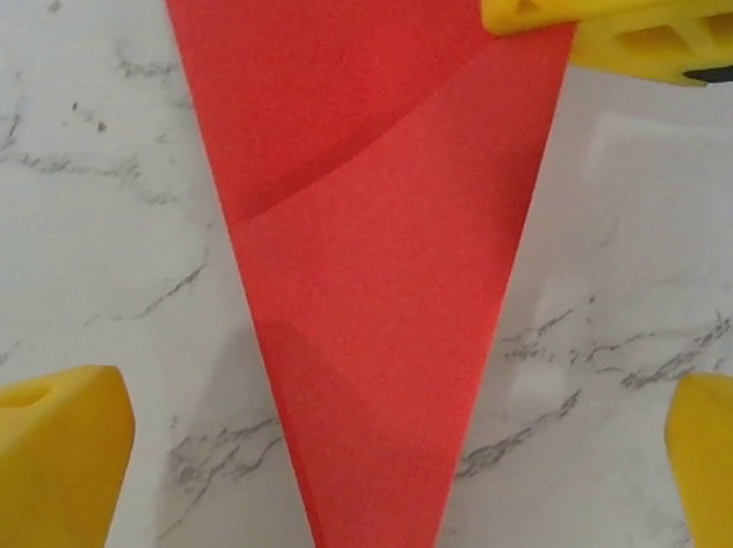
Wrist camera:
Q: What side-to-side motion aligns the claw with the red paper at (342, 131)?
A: left 1.4cm
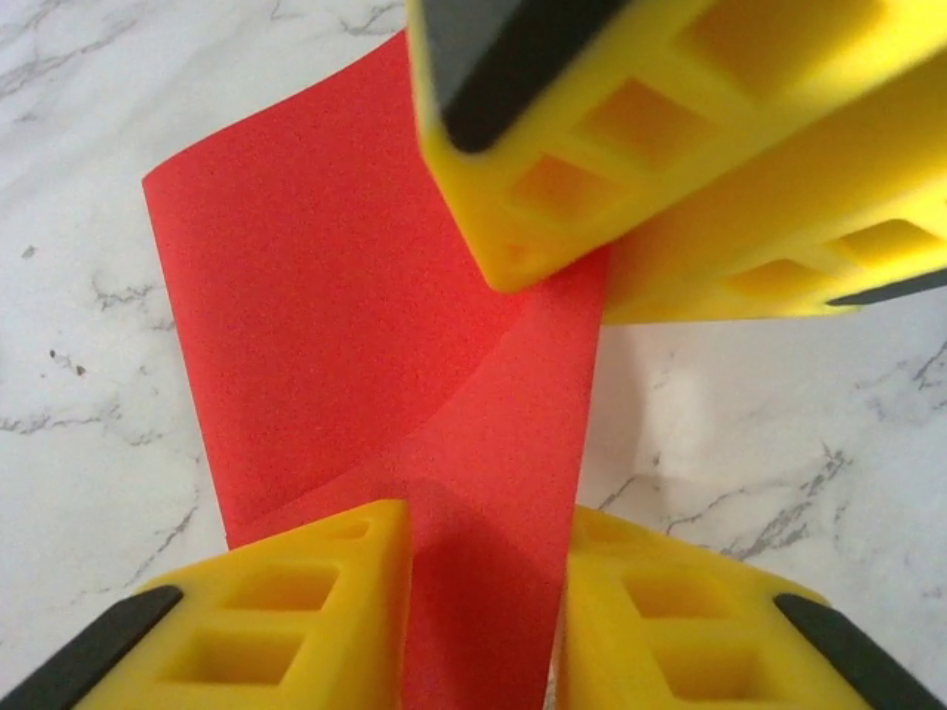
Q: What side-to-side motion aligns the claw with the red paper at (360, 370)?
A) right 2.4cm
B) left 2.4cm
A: B
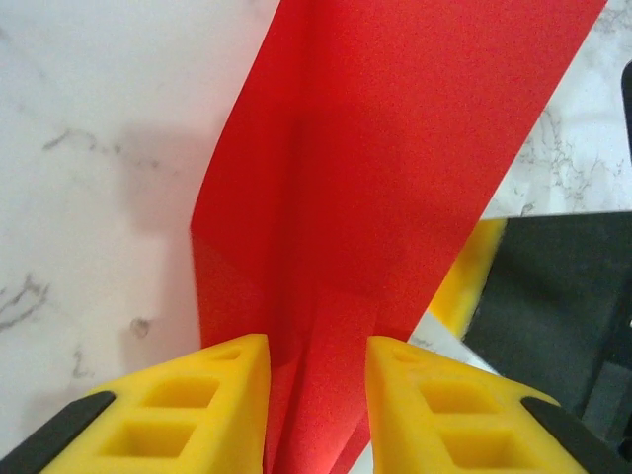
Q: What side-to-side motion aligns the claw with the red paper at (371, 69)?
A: right 1.3cm
